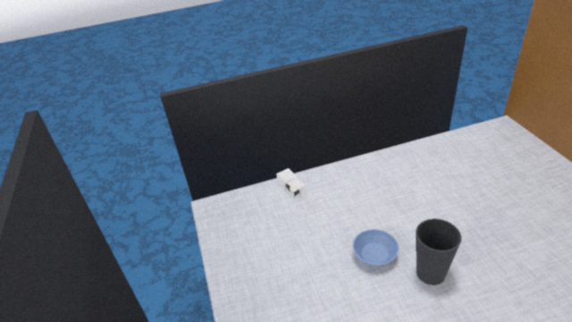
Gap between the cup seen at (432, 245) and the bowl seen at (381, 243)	3.2 centimetres
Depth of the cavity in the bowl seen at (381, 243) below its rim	1.9 centimetres
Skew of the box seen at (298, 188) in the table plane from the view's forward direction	26 degrees
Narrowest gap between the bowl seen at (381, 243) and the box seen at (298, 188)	17.0 centimetres
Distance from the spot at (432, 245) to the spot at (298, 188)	30.0 centimetres
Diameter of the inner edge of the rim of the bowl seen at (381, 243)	7.7 centimetres
